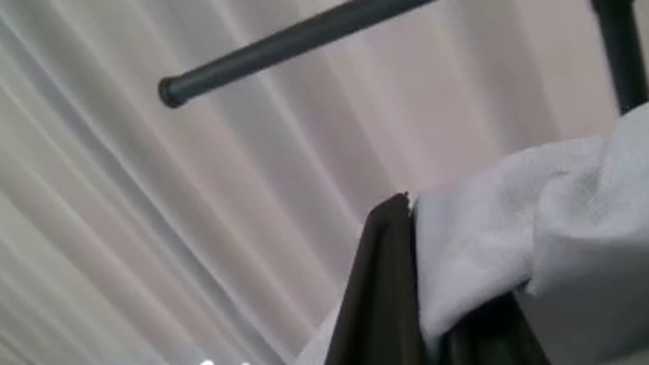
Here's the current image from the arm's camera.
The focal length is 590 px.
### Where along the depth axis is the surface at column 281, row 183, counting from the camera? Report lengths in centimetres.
136.0 centimetres

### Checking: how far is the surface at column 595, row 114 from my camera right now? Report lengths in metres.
1.015 metres

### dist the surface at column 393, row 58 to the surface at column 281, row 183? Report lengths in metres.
0.419 metres

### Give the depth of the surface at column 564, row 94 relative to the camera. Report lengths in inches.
40.1 inches

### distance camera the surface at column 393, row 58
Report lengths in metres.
1.094 metres

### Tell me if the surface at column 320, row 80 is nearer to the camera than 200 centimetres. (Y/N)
Y

